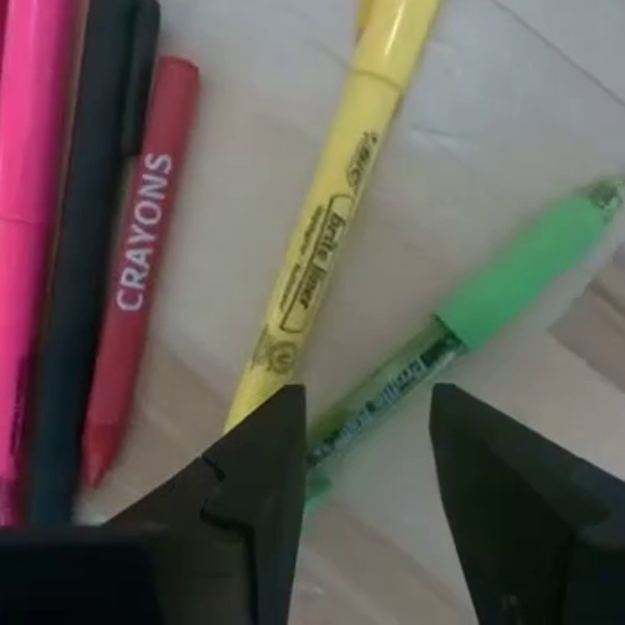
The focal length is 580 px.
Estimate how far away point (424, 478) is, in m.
0.119
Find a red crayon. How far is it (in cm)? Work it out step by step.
Position in the image: (139, 251)
Endpoints: (89, 486), (181, 58)
Size in pixels = √((181 − 89)² + (486 − 58)²) = 438 px
Actual size ≈ 8.8 cm
Distance = focal length × actual size / size in pixels = 580 × 8.8 / 438 = 11.7 cm
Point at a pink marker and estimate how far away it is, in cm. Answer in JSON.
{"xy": [20, 216], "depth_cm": 11.3}
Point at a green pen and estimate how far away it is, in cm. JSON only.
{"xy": [492, 289], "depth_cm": 11.0}
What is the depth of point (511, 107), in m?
0.111
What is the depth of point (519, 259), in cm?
11.0
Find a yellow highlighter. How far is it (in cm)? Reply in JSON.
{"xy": [340, 196], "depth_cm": 11.0}
